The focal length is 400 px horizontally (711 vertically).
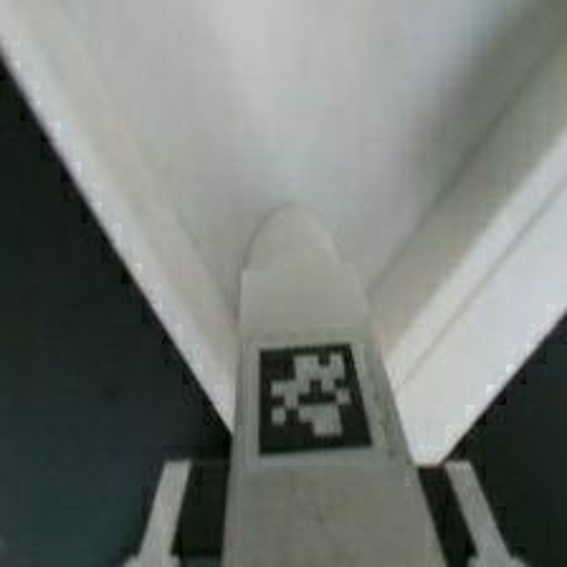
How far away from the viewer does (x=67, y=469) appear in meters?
0.15

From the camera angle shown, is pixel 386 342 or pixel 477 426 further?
pixel 477 426

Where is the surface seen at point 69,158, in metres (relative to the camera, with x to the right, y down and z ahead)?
(-0.054, -0.017, 0.100)

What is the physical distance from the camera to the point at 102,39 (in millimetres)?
118

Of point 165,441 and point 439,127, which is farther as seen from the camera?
point 165,441

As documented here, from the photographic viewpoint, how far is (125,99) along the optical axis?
0.399 feet

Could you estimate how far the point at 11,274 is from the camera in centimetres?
13.4

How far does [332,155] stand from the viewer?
12.9 centimetres

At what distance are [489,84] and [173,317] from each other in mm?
105

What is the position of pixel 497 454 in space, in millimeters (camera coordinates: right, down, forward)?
(84, 40, 161)

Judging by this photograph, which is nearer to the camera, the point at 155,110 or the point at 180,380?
the point at 155,110

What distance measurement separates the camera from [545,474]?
165 millimetres

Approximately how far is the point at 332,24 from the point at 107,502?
128 millimetres

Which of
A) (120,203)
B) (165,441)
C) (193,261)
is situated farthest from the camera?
(165,441)

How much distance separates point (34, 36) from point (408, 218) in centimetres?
11.2

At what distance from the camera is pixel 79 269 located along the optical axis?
0.442 ft

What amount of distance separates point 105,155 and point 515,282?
11.4 centimetres

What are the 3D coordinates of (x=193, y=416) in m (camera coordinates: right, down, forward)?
(-0.035, 0.029, 0.149)

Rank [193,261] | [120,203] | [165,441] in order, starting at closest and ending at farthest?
[120,203] < [193,261] < [165,441]

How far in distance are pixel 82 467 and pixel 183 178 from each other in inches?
3.00

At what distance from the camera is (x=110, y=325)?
0.14 meters

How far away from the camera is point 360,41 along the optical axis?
122 mm

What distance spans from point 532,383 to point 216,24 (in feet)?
0.45
